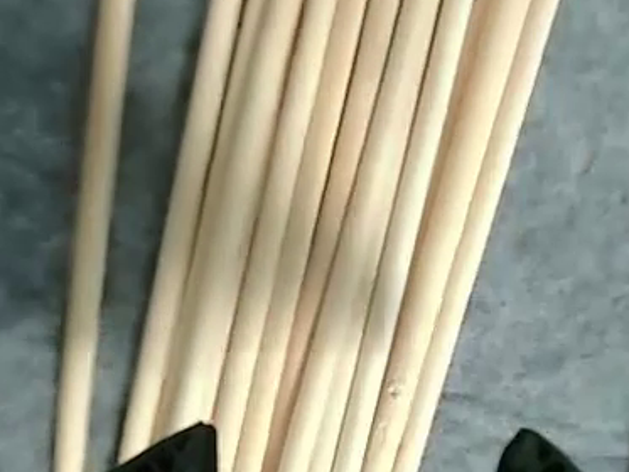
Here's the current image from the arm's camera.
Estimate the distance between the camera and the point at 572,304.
17.0 cm
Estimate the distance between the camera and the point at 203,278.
14.4 cm
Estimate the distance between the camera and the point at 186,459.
11.1 cm
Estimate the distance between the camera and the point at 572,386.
17.1 cm
